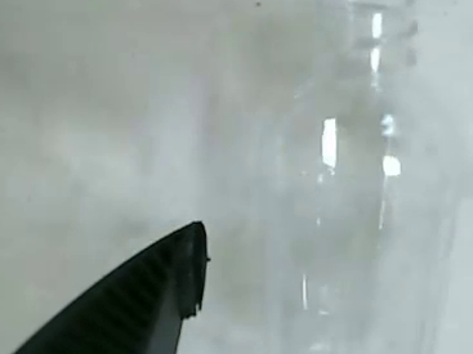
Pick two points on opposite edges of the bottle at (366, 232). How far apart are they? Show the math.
Physical size ≈ 4.9 cm
Opposite edges: (266, 232), (450, 232)
Size in the image = 450 - 266 = 184 px
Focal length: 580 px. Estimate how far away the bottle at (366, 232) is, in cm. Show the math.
Distance from the camera = focal length × physical size / size in the image = 580 × 4.9 / 184 = 15.4 cm
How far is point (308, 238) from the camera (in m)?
0.158
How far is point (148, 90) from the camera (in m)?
0.141
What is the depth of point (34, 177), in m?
0.154
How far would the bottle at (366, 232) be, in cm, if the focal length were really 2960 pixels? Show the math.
Distance from the camera = focal length × physical size / size in the image = 2960 × 4.9 / 184 = 78.8 cm
